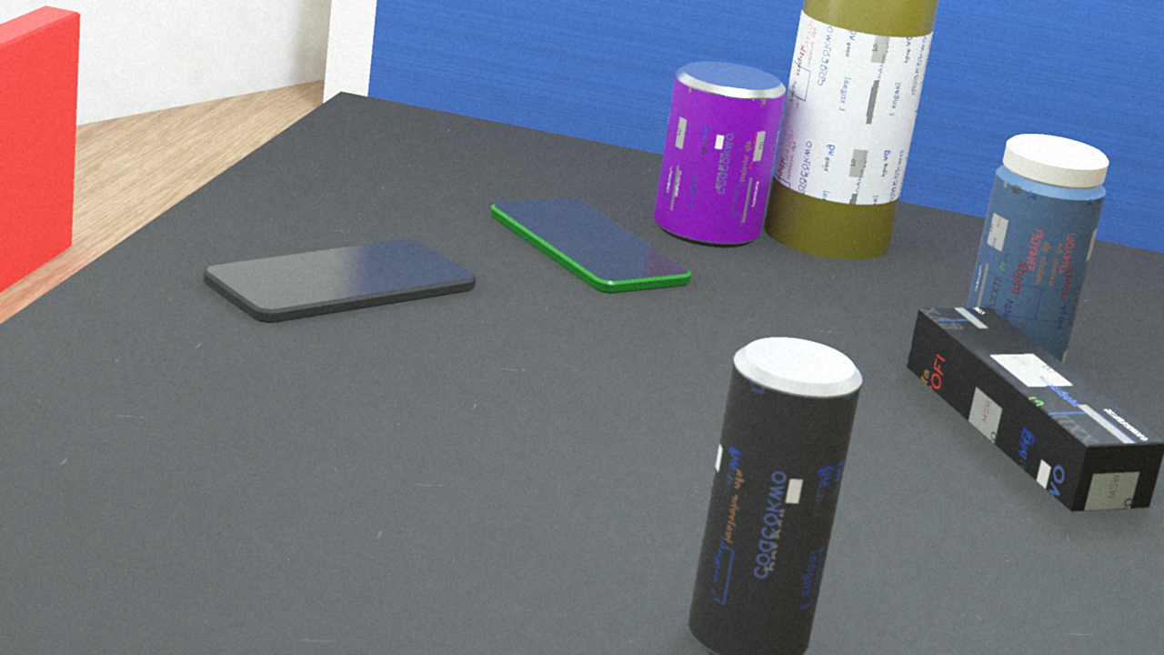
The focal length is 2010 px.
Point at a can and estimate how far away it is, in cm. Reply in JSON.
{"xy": [718, 154], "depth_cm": 131.7}
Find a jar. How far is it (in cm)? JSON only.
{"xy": [1040, 236], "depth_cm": 116.9}
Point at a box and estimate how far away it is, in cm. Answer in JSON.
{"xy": [1036, 409], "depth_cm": 106.4}
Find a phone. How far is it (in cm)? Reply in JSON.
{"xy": [337, 280], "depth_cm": 117.7}
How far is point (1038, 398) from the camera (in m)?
1.07
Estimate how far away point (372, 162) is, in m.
1.42
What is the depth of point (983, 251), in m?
1.20
